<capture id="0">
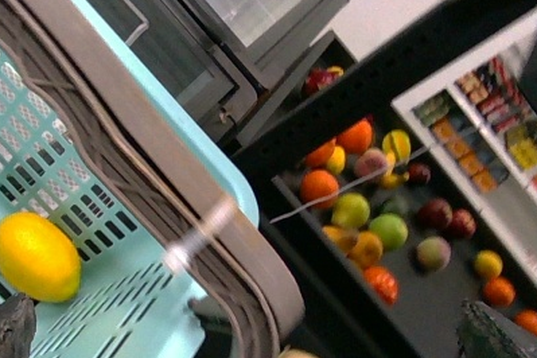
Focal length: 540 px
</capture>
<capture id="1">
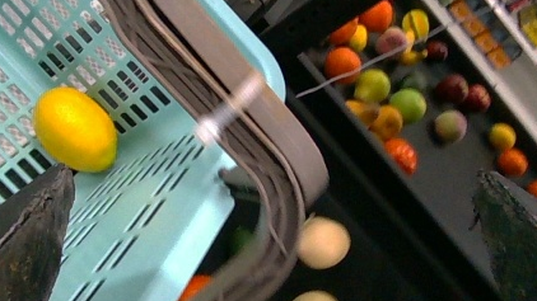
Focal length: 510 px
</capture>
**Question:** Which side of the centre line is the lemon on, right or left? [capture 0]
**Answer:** Left

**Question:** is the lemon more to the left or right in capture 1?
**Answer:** Left

